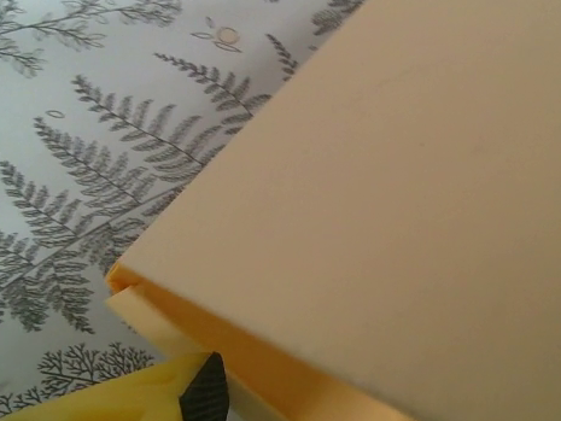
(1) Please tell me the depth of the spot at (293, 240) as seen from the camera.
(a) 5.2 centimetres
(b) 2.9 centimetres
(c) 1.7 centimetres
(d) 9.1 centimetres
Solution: (d)
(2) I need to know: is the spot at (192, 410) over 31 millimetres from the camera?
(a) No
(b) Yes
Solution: (b)
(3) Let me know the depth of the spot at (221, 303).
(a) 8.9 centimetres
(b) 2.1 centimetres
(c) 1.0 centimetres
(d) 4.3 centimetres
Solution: (a)
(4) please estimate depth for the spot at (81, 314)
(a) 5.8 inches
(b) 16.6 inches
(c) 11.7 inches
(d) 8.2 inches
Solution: (a)
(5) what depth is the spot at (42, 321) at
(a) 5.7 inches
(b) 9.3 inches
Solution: (a)
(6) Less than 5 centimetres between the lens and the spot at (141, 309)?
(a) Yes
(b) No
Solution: (b)
